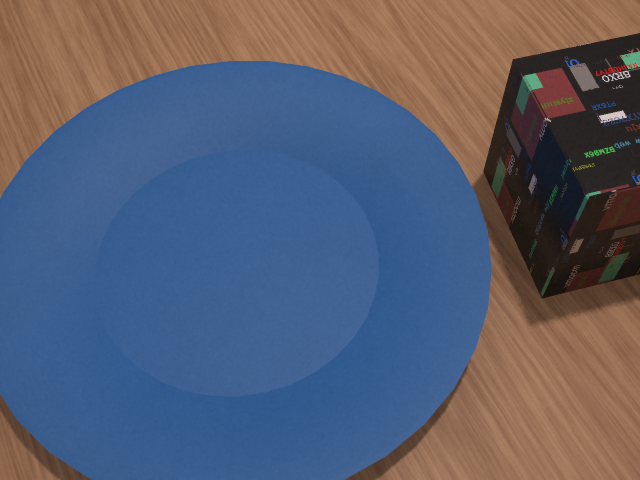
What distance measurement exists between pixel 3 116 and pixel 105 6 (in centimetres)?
8.7

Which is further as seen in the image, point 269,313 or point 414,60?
point 414,60

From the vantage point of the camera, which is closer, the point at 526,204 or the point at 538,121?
the point at 538,121

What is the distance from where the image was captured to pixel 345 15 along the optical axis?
44.0 centimetres

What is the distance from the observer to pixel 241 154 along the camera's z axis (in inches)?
15.17

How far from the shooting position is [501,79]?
0.414 metres

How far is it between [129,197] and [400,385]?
15.2cm

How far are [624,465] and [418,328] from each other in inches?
3.64

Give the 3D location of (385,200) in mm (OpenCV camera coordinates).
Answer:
(29, -18, 366)

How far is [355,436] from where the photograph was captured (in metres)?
0.302

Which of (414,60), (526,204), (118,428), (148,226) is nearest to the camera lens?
(118,428)

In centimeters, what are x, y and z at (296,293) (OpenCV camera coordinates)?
(-1.0, 2.3, 34.6)

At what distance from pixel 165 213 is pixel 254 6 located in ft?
0.465

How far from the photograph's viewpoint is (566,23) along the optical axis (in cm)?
43.5

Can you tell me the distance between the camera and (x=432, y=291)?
337mm

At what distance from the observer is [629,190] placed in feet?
0.941

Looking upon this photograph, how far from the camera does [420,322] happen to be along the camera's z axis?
0.330 metres
